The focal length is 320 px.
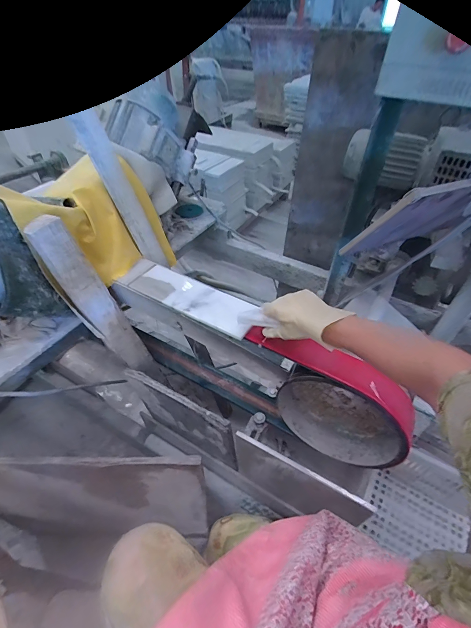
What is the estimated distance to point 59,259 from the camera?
2.009ft

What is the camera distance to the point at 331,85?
3.210ft

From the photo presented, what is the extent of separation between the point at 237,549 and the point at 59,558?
38.39 inches

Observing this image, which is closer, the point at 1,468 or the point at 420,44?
the point at 420,44

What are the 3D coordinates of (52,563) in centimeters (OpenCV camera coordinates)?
(-60.4, 82.6, 105.3)

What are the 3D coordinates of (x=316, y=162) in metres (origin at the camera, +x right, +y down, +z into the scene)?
(0.304, -0.567, 1.196)

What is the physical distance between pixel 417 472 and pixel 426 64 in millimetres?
1117

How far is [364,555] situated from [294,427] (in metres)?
0.36

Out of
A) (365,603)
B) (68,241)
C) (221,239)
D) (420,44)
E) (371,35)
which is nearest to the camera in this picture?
(365,603)

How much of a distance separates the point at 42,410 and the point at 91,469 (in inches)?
33.24

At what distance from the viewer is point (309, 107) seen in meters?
1.06

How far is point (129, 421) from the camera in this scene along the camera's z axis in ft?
3.65

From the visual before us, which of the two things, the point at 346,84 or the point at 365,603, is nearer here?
the point at 365,603

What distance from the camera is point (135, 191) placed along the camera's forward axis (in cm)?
76.1

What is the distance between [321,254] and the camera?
1.46 metres

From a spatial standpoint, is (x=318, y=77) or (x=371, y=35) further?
(x=318, y=77)

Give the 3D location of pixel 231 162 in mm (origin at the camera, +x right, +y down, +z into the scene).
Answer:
(-24, -856, 1800)

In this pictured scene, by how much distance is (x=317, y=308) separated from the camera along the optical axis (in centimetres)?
50.9

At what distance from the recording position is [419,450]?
36.80 inches

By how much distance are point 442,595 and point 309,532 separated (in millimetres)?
311

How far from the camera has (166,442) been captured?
106.1cm

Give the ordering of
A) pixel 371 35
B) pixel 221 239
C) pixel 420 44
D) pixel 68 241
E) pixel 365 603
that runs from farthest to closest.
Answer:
pixel 221 239
pixel 371 35
pixel 68 241
pixel 420 44
pixel 365 603

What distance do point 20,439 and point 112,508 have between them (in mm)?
690
